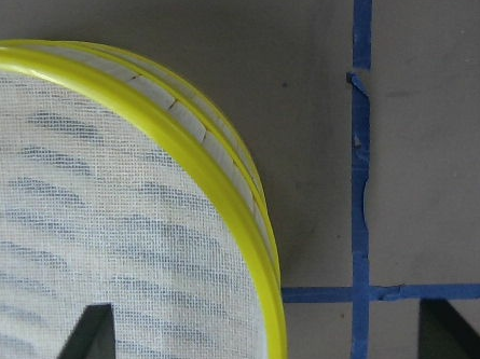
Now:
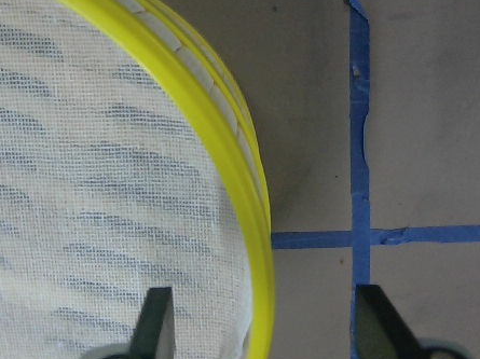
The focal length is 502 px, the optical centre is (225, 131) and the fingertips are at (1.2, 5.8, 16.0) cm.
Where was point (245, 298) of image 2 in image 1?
[259, 357]
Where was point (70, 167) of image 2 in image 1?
[105, 237]
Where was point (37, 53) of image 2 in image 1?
[81, 138]
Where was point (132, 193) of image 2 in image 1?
[159, 261]
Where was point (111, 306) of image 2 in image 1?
out of view
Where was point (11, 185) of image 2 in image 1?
[51, 252]
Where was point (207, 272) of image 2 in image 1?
[224, 333]
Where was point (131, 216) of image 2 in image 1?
[157, 281]
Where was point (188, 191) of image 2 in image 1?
[209, 260]
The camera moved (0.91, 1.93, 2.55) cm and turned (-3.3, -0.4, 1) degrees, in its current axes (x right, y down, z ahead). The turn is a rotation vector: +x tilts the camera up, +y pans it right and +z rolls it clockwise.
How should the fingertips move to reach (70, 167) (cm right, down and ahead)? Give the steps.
In image 1: (105, 237)
Lens distortion: small
With the camera's turn undone = (105, 237) rotated by (3.3, 0.4, -1) degrees = (112, 209)
Disparity in x = 112 - 70 = 42 px
Pixels from centre = 112 - 225 = -113 px
Depth = (focal length · move right - pixels from centre · move ahead) / disparity = (502 · 0.91 - (-113) · 2.55) / 42 = (456.82 - (-288.15)) / 42 = 744.97 / 42 = 17.7 cm
Right of the camera = (x - centre x) · depth / focal length = (70 - 225) · 17.7 / 502 = -5.5 cm
Down from the camera = (y - centre y) · depth / focal length = (167 - 131) · 17.7 / 502 = 1.3 cm
Offset = (right, down, depth) - fingertips = (-5.5, 1.3, 17.7) - (1.2, 5.8, 16.0) = (-6.7, -4.5, 1.7) cm
Between the fingers? no
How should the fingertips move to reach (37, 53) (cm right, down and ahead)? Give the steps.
In image 1: (81, 138)
Lens distortion: small
With the camera's turn undone = (81, 138) rotated by (3.3, 0.4, -1) degrees = (85, 112)
Disparity in y = 112 - 53 = 59 px
Pixels from centre = 112 - 131 = -19 px
Depth = (focal length · move down - pixels from centre · move ahead) / disparity = (502 · 1.93 - (-19) · 2.55) / 59 = (968.86 - (-48.45)) / 59 = 1017.31 / 59 = 17.2 cm
Right of the camera = (x - centre x) · depth / focal length = (37 - 225) · 17.2 / 502 = -6.4 cm
Down from the camera = (y - centre y) · depth / focal length = (53 - 131) · 17.2 / 502 = -2.7 cm
Offset = (right, down, depth) - fingertips = (-6.4, -2.7, 17.2) - (1.2, 5.8, 16.0) = (-7.6, -8.5, 1.2) cm
Between the fingers? no
